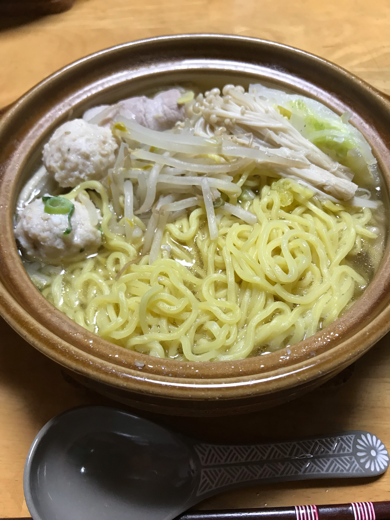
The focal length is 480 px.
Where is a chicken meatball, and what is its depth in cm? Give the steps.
Position in the image: (52, 232)
Edge pixels: (16, 228), (100, 237)
Apparent size = sqrt((100 - 16)^2 + (237 - 228)^2) = 84 px
Actual size ≈ 3.9 cm
Distance = focal length * actual size / apparent size = 480 * 3.9 / 84 = 22.3 cm
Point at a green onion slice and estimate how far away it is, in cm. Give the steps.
Position in the image: (60, 208)
Edge pixels: (48, 196), (71, 232)
Apparent size = sqrt((71 - 48)^2 + (232 - 196)^2) = 43 px
Actual size ≈ 2.0 cm
Distance = focal length * actual size / apparent size = 480 * 2.0 / 43 = 22.3 cm
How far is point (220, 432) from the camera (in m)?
0.207
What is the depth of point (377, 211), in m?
0.242
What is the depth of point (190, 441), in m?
0.204
